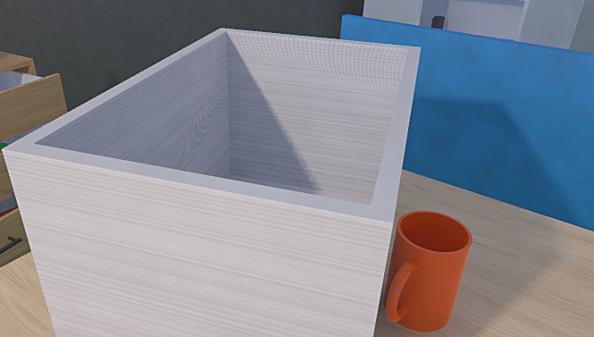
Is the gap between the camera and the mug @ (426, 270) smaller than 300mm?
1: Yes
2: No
2
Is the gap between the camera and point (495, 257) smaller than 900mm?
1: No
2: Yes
2
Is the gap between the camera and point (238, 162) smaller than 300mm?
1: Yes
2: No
2
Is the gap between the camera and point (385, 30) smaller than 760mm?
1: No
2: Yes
1
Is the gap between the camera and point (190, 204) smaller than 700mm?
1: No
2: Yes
2
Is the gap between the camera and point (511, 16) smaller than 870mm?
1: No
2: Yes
1
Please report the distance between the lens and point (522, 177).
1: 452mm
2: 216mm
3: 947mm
3
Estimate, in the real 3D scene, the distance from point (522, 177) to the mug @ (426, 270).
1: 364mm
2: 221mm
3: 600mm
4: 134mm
3
